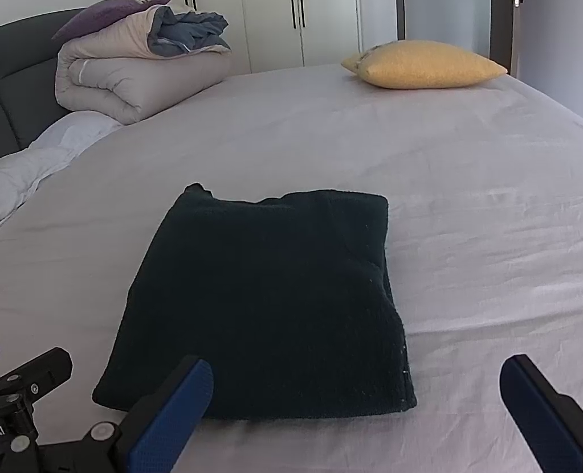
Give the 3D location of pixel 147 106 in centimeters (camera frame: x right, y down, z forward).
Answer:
(-56.3, -48.8, 118.2)

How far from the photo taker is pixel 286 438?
198 millimetres

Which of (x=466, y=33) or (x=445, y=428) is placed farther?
(x=466, y=33)

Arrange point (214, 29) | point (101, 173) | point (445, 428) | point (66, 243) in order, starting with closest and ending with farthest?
point (445, 428)
point (66, 243)
point (101, 173)
point (214, 29)

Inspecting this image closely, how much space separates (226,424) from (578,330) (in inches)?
10.99

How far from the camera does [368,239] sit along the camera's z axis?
296mm

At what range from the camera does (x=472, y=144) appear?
517mm

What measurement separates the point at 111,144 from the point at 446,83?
1035 mm

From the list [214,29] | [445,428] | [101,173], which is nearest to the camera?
[445,428]

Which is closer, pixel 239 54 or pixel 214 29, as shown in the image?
pixel 214 29

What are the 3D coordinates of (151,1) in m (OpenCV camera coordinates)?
(-0.615, -0.939, 1.102)

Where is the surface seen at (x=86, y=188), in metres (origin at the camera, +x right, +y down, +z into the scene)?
(-0.472, -0.111, 0.693)

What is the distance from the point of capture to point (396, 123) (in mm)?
645

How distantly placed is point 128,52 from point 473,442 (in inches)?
56.89

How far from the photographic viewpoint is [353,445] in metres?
0.184

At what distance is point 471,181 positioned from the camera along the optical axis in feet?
1.374

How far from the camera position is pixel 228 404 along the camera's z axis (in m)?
0.202

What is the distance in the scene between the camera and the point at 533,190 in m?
0.378

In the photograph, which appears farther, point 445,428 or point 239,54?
point 239,54

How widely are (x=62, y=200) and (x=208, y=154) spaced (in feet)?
1.219

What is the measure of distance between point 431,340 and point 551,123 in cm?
62.5

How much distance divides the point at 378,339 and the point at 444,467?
9.4cm

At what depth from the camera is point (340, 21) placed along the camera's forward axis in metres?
2.071
